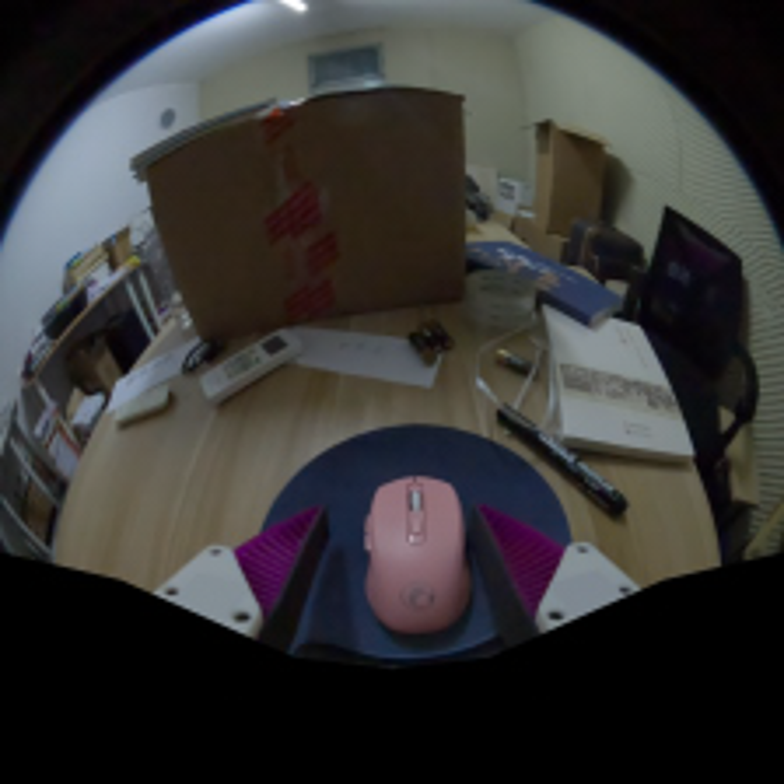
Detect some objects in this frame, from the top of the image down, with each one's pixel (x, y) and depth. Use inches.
1. cardboard box: [355, 201]; 12.2 in
2. cardboard box: [526, 225]; 74.4 in
3. blue book: [572, 292]; 15.4 in
4. white remote control: [271, 351]; 13.8 in
5. white paper sheet: [393, 358]; 13.6 in
6. white paper sheet: [166, 365]; 15.4 in
7. white book: [610, 390]; 10.2 in
8. black marker pen: [586, 477]; 8.0 in
9. pink computer mouse: [414, 533]; 6.4 in
10. dark blue mouse pad: [337, 614]; 6.2 in

